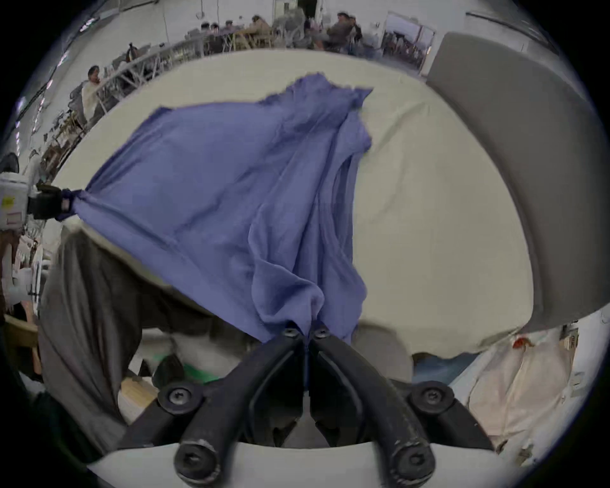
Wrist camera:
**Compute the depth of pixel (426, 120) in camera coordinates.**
Approx. 35.9 cm

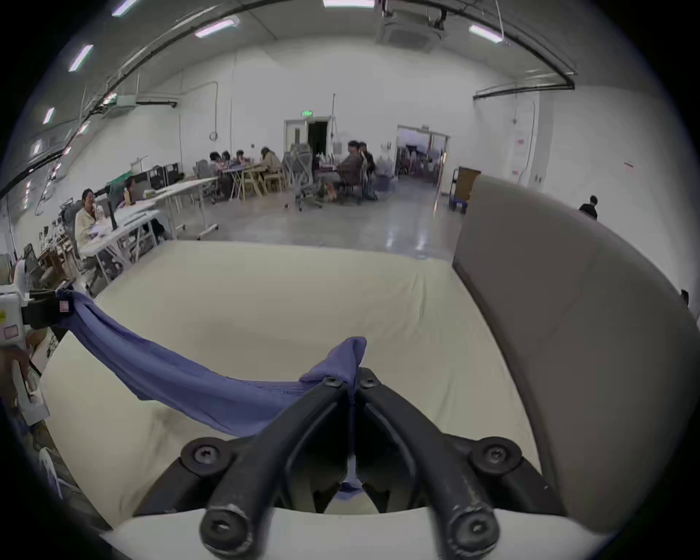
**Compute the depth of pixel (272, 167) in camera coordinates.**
Approx. 436.8 cm

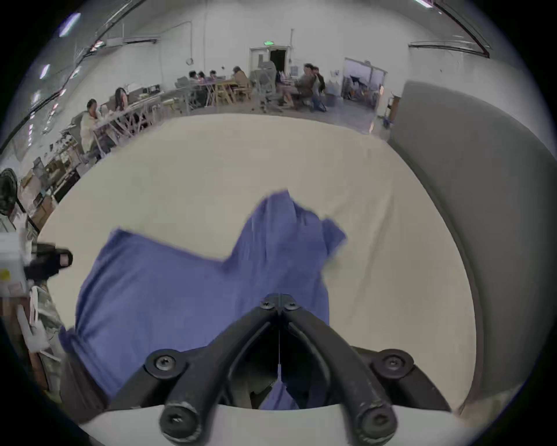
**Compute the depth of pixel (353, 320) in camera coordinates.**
Approx. 23.1 cm

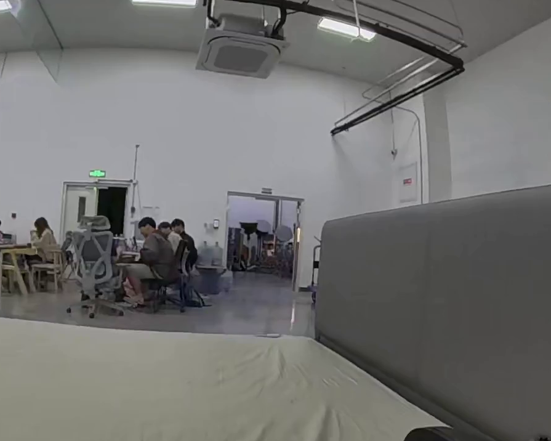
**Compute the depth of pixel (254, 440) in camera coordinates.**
Approx. 57.1 cm

